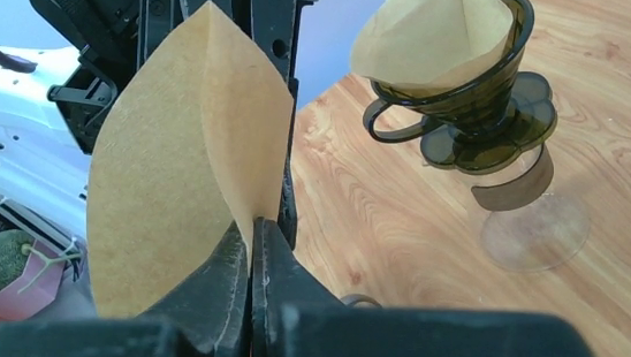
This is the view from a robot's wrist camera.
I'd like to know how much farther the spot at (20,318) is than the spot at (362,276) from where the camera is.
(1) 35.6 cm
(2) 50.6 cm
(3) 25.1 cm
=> (3) 25.1 cm
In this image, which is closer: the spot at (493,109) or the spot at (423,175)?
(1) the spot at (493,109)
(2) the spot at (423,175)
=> (1) the spot at (493,109)
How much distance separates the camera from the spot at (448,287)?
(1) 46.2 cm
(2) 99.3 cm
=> (1) 46.2 cm
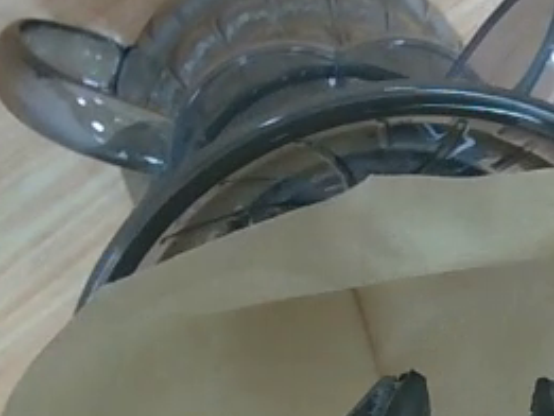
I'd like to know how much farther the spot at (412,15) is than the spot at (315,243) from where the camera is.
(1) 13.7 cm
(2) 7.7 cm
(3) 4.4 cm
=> (1) 13.7 cm
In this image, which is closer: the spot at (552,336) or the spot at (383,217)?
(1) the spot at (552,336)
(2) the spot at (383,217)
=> (2) the spot at (383,217)
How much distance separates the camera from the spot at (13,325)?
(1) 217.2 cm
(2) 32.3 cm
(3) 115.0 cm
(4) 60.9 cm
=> (2) 32.3 cm
